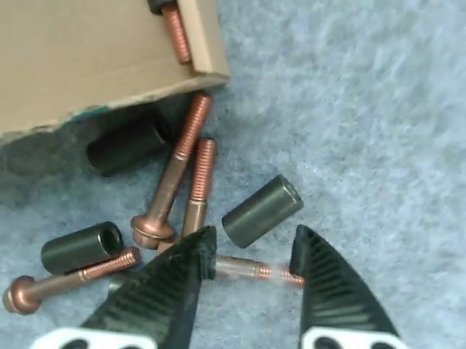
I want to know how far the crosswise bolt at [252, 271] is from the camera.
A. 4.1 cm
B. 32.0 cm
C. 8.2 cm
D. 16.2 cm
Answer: D.
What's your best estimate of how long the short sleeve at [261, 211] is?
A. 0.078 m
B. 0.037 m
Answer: B.
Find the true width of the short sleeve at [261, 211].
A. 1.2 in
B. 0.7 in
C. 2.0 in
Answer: B.
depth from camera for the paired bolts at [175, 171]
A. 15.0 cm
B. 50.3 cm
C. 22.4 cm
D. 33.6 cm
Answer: A.
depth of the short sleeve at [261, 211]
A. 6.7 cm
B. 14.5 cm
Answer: B.
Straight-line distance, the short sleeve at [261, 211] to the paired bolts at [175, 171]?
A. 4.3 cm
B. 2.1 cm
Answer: A.
